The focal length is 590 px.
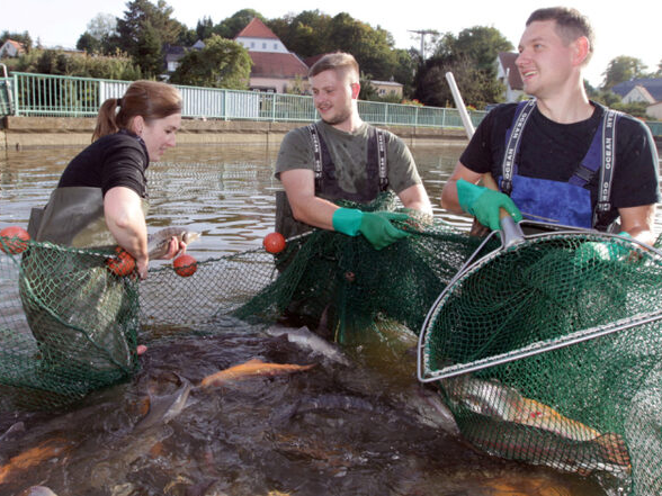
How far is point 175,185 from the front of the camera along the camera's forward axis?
1276cm

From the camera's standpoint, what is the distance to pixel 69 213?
3.50 meters

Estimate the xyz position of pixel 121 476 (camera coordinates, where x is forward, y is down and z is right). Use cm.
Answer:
(296, 116, -106)

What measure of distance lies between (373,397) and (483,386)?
1024mm

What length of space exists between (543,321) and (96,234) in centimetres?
261

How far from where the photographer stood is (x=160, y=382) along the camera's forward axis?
12.9ft

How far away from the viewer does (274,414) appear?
3670 millimetres

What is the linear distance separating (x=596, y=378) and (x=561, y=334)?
252 mm

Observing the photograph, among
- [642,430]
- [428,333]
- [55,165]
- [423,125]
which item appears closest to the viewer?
[428,333]

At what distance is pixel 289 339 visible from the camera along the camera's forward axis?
15.1 ft

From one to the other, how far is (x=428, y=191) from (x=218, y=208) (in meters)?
5.60

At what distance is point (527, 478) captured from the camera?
3.08 metres

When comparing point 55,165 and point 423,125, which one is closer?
point 55,165

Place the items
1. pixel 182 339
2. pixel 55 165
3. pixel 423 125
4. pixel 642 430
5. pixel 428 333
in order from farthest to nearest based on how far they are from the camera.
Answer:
pixel 423 125 > pixel 55 165 > pixel 182 339 > pixel 642 430 > pixel 428 333

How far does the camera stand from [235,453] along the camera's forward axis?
3243mm

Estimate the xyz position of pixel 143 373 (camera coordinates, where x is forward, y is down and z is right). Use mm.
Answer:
(4018, 864, -1285)

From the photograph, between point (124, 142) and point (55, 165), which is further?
point (55, 165)

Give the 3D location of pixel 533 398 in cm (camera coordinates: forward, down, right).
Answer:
(303, 76, 102)

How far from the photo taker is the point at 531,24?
3483mm

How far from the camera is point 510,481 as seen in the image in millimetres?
3055

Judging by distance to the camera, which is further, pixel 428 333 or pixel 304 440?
pixel 304 440

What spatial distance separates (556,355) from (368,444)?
46.2 inches

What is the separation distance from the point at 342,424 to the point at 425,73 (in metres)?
60.0
